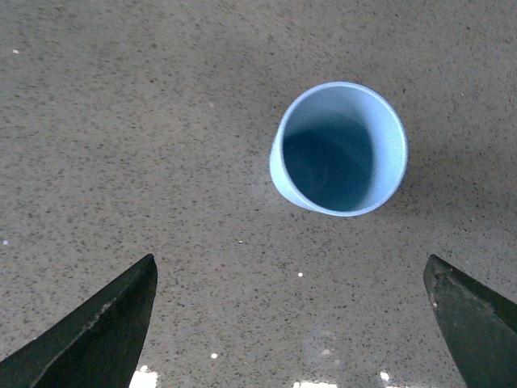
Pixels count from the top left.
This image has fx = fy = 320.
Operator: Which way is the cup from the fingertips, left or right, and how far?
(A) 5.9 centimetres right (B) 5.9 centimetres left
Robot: A
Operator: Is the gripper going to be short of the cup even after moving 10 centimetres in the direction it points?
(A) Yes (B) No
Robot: A
